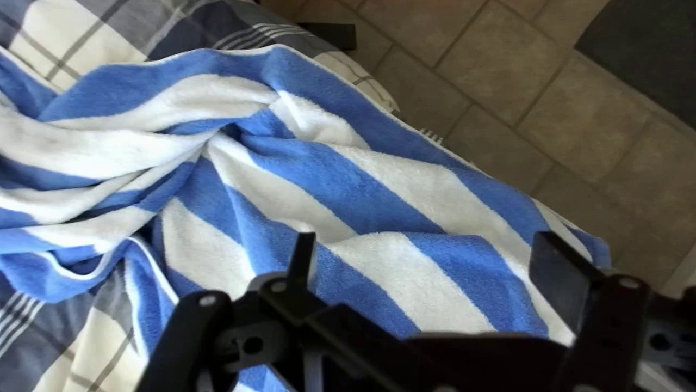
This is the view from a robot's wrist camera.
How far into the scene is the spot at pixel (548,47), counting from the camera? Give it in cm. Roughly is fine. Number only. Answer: 116
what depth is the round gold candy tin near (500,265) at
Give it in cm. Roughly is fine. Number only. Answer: not in this picture
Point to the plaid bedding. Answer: (103,33)
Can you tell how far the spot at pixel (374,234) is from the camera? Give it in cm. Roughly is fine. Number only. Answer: 46
